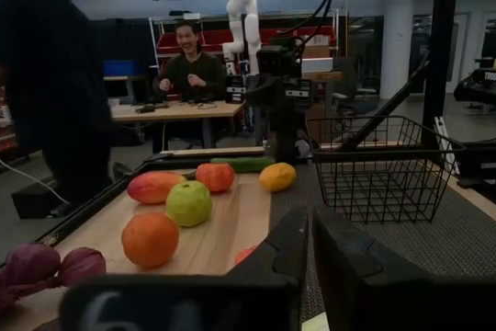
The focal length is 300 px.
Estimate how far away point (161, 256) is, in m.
0.38
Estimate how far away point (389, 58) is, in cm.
505.9
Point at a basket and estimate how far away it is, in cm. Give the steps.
Pixel: (383, 175)
Edge pixels: (317, 170), (453, 168)
Size in pixels = √((453 - 317)² + (170 - 168)²) = 136 px
True size ≈ 31.3 cm
Depth = focal length × true size / size in pixels = 300 × 31.3 / 136 = 69.0 cm
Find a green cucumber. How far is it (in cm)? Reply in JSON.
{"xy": [244, 165], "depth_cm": 71.4}
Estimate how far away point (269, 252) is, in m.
0.07
